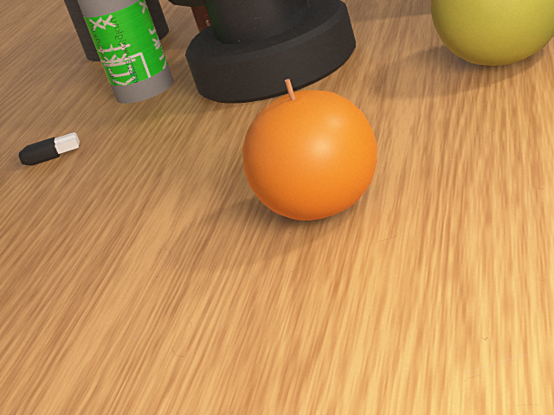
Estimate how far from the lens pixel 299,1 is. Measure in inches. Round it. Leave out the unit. 26
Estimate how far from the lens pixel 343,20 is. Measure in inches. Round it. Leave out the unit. 26
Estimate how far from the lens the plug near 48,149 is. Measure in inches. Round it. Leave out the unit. 26
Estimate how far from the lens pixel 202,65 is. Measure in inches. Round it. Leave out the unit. 26
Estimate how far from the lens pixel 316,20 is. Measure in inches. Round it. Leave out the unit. 26
